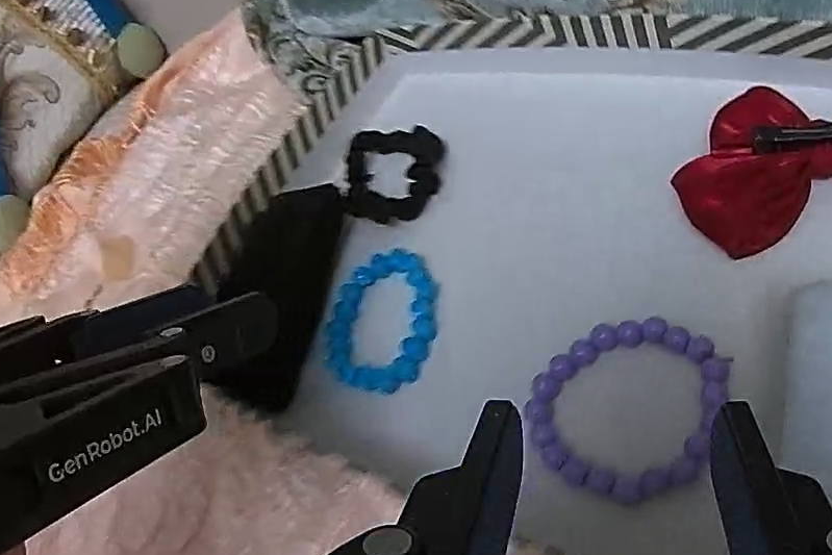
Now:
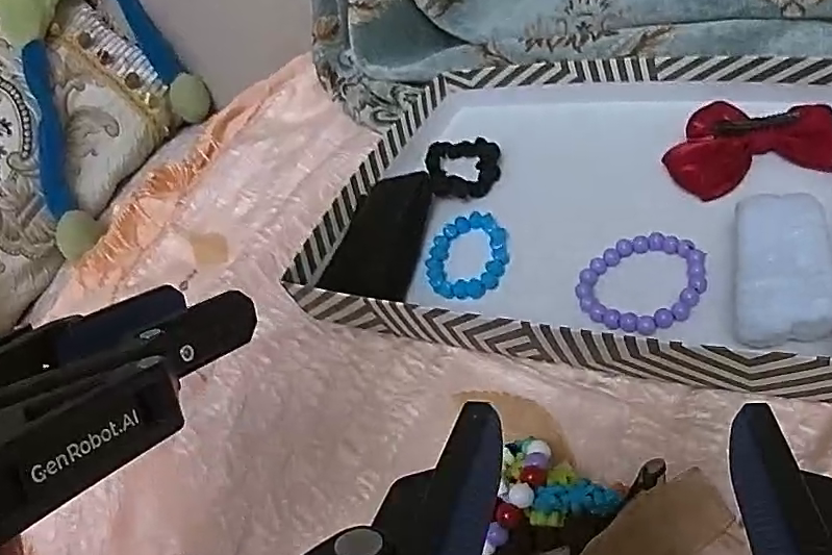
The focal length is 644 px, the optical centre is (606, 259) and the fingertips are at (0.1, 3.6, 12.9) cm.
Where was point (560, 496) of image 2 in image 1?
out of view
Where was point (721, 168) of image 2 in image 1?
[762, 203]
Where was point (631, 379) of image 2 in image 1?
out of view
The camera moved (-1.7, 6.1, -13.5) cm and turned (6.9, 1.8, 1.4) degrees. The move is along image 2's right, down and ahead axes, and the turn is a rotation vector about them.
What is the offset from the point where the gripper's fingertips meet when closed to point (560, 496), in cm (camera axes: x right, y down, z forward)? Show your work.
Match in image 1: out of view, so can't triangulate
Depth ≈ 23.1 cm
Right of the camera ≈ -1.7 cm
Down from the camera ≈ 9.0 cm
Offset = (right, down, depth) − fingertips = (-1.7, 9.0, 23.1) − (0.1, 3.6, 12.9) = (-1.8, 5.4, 10.2) cm
Would the fingertips close on that exact spot? no
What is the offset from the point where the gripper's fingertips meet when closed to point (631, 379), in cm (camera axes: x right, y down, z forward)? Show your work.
Match in image 1: out of view, so can't triangulate
Depth ≈ 30.0 cm
Right of the camera = (x − centre x) × depth ÷ focal length = (631 − 606) × 30.0 ÷ 644 = 1.2 cm
Down from the camera = (y − centre y) × depth ÷ focal length = (379 − 259) × 30.0 ÷ 644 = 5.6 cm
Offset = (right, down, depth) − fingertips = (1.2, 5.6, 30.0) − (0.1, 3.6, 12.9) = (1.1, 2.0, 17.1) cm
Would the fingertips close on that exact spot? no
